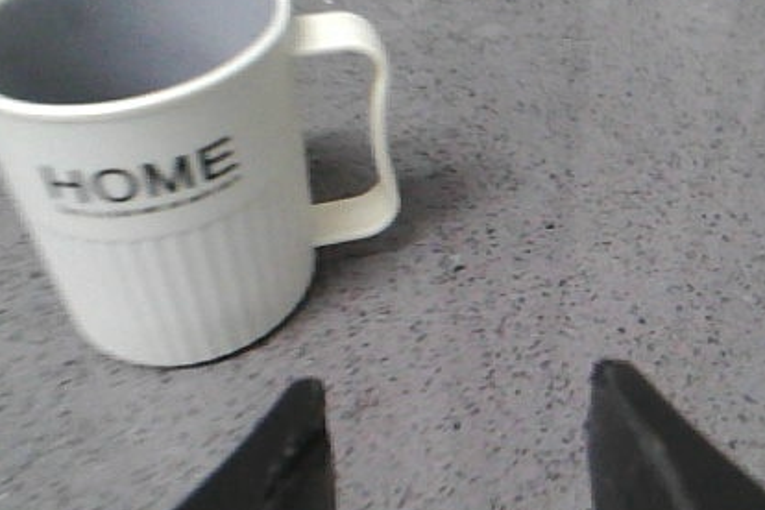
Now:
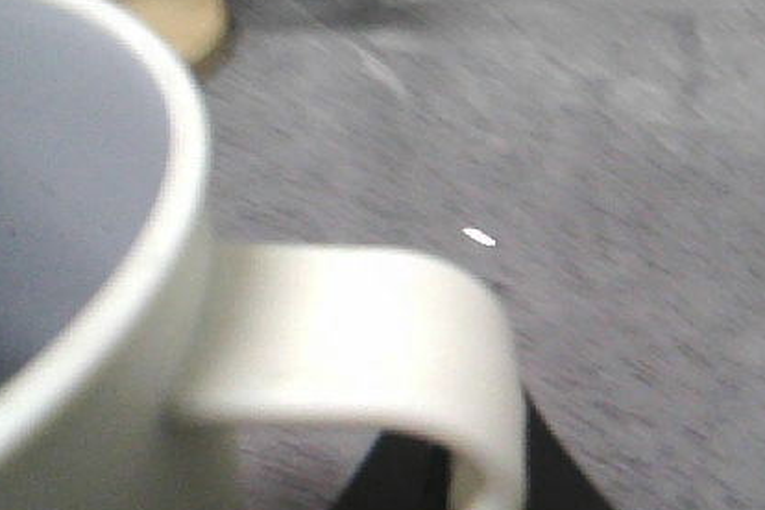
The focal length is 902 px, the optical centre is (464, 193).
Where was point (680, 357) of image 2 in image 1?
[450, 39]
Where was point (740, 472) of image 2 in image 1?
[477, 81]
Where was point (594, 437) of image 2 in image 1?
[399, 79]
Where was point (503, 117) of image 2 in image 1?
out of view
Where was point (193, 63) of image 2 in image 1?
out of view
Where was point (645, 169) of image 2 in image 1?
out of view
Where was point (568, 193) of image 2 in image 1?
out of view
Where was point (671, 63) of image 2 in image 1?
out of view
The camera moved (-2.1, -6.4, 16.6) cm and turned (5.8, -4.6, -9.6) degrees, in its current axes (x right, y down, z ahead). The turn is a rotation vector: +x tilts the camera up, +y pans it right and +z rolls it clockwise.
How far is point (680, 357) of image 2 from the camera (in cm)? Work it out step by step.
Match in image 1: (450, 39)
Lens distortion: small
Without the rotation = (450, 39) rotated by (-5.8, 4.6, 9.6) degrees = (540, 137)
Shift in y = 137 - 357 = -220 px
Pixels from centre = 137 - 193 = -56 px
Depth = (focal length · move down - pixels from centre · move ahead) / shift = (902 · (-6.4) - (-56) · 16.6) / (-220) = (-5772.8 - (-929.6)) / (-220) = -4843.2 / (-220) = 22.0 cm
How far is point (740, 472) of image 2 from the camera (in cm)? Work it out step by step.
Match in image 1: (477, 81)
Lens distortion: small
Without the rotation = (477, 81) rotated by (-5.8, 4.6, 9.6) degrees = (560, 182)
Shift in y = 182 - 472 = -290 px
Pixels from centre = 182 - 193 = -11 px
Depth = (focal length · move down - pixels from centre · move ahead) / shift = (902 · (-6.4) - (-11) · 16.6) / (-290) = (-5772.8 - (-182.6)) / (-290) = -5590.2 / (-290) = 19.3 cm
